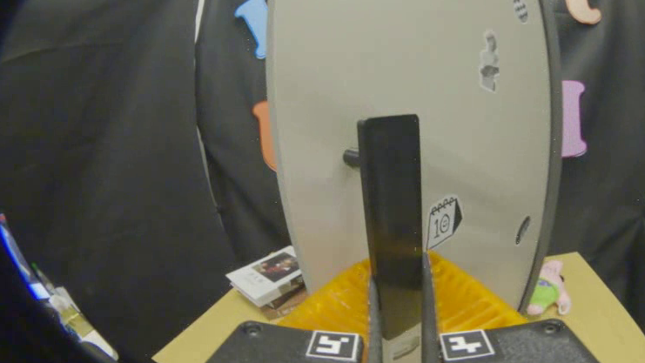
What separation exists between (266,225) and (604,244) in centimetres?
69.8

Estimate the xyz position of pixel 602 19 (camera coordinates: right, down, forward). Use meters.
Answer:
(0.418, -0.283, 0.186)

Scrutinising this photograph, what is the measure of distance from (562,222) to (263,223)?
0.595 meters

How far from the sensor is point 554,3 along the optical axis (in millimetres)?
225

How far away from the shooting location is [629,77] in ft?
0.657

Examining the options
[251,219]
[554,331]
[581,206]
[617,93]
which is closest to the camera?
[554,331]

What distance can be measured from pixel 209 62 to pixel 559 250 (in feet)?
2.665

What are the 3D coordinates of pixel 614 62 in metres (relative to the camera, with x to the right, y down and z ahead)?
(0.441, -0.201, 0.208)

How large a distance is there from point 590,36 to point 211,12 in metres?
0.748

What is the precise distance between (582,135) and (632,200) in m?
0.193

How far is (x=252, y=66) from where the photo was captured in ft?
1.668

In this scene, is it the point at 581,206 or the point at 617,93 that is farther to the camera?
the point at 581,206

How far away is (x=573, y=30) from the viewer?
0.228 metres

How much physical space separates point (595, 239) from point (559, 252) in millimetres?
81

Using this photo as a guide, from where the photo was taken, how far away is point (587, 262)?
0.327 m

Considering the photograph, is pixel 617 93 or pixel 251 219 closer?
pixel 617 93

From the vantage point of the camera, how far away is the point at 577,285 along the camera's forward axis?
0.772 ft

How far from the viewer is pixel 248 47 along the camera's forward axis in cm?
49.7

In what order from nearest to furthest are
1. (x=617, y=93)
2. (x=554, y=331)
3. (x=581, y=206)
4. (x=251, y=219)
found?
(x=554, y=331)
(x=617, y=93)
(x=581, y=206)
(x=251, y=219)

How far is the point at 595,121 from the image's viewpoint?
0.859ft

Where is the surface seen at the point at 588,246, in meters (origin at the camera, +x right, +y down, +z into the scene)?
(0.458, 0.166, 0.320)

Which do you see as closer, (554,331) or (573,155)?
(554,331)

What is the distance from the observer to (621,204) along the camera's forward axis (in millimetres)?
270
